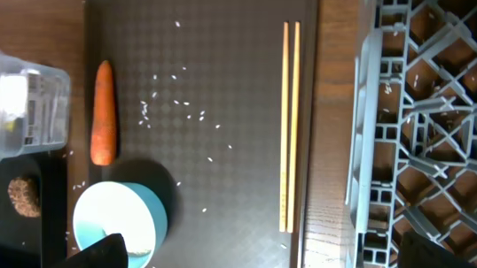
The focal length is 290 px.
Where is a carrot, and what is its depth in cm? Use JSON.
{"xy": [103, 138], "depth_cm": 36.8}
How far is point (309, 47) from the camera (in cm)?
31.4
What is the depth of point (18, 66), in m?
0.329
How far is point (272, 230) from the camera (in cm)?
35.0
